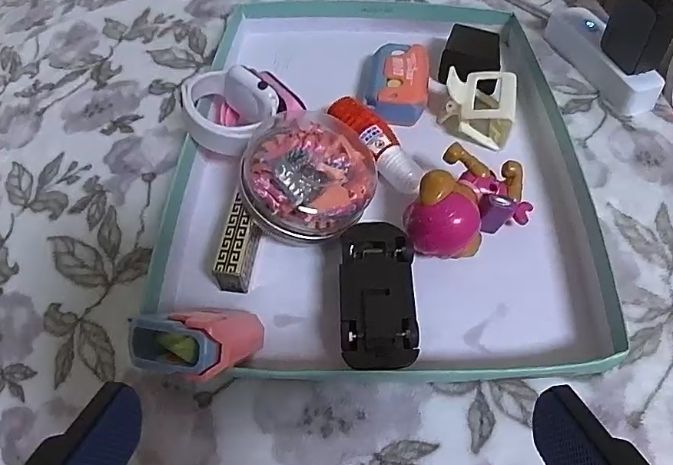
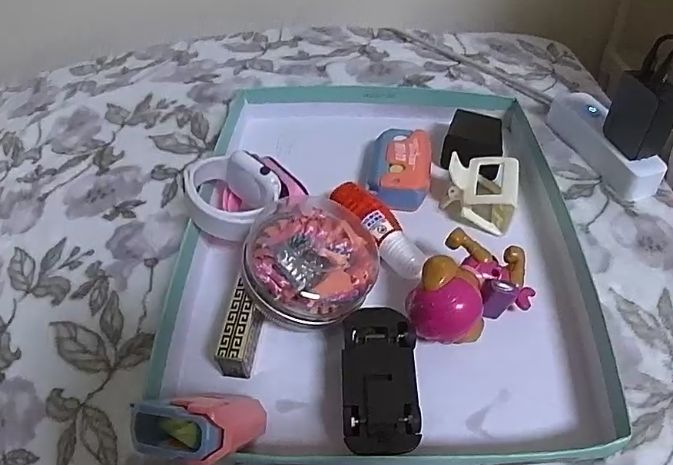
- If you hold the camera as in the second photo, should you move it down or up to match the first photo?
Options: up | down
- down
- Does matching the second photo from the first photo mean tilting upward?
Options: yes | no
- yes
